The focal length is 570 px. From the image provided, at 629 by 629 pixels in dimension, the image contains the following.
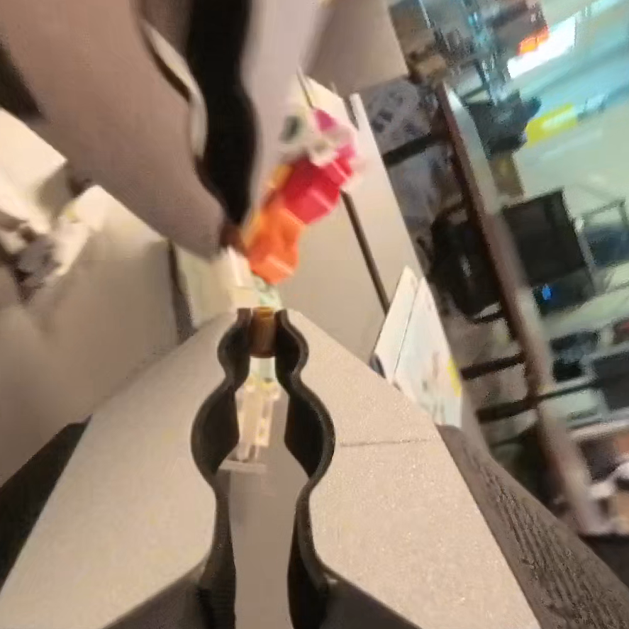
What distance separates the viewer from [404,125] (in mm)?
3813

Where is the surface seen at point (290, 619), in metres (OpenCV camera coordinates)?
(-0.011, 0.119, 0.213)

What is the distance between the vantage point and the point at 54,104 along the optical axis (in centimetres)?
7.9

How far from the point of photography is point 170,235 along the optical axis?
120 mm

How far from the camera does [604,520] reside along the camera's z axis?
8.611ft

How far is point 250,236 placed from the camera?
0.678 ft

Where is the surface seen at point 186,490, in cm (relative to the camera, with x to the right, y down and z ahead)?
(-1.9, 2.6, 8.0)

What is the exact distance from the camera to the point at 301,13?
10.2 centimetres

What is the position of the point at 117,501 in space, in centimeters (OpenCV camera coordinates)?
(-2.9, 2.7, 7.7)

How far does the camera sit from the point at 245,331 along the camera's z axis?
0.416 ft

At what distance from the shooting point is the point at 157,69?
0.087 m

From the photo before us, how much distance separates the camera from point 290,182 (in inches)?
8.18
